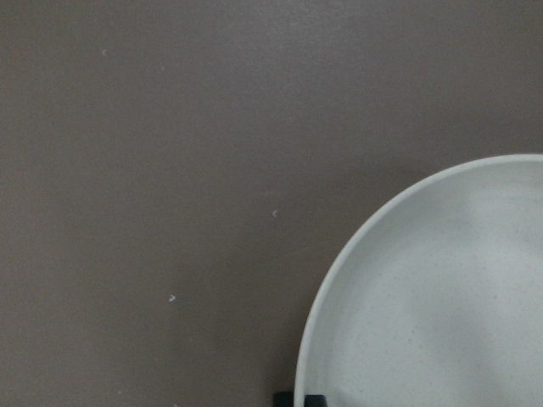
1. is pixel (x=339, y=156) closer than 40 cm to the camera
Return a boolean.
True
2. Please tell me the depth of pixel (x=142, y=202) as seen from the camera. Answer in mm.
159 mm
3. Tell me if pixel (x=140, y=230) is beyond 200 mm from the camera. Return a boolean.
False
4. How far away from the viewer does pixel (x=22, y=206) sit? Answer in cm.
14.8 cm
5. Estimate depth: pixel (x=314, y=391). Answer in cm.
16.1 cm
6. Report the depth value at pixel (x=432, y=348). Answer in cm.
17.3 cm
